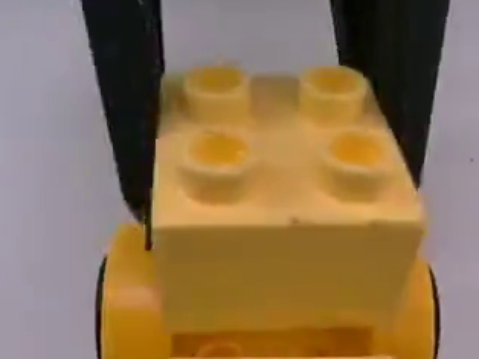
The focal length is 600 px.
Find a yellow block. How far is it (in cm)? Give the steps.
Position in the image: (290, 214)
Edge pixels: (153, 200), (417, 193)
Span in the image = sqrt((417 - 153)**2 + (200 - 193)**2) = 264 px
Actual span ~ 3.3 cm
Distance = focal length * actual span / span in the image = 600 * 3.3 / 264 = 7.5 cm
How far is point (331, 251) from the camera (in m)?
0.074
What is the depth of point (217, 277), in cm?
7.6
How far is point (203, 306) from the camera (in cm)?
8.2
